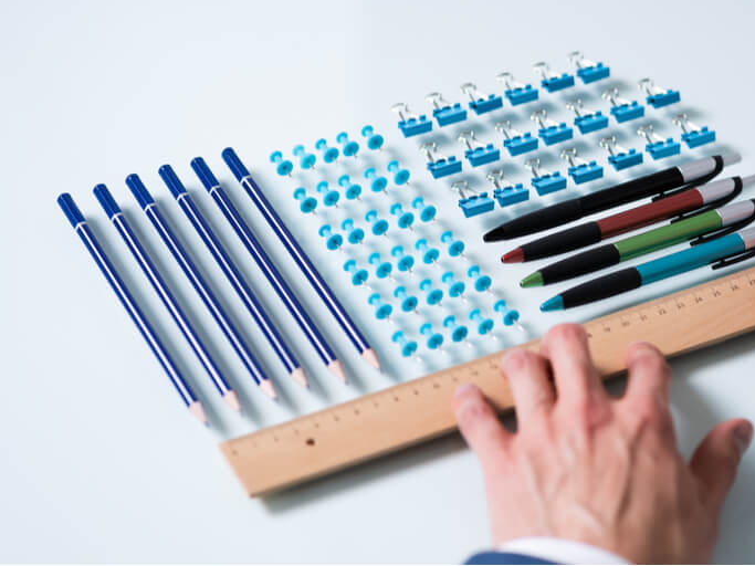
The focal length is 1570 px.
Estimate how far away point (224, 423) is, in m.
0.763
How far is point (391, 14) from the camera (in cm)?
99.6
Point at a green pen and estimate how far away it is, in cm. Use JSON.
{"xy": [651, 241], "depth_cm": 82.1}
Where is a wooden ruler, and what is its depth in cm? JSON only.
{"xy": [433, 391], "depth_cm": 75.6}
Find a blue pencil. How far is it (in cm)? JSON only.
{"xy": [199, 285], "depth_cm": 80.8}
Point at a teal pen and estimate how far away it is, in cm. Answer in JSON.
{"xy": [674, 264], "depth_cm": 81.3}
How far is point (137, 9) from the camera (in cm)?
101.1
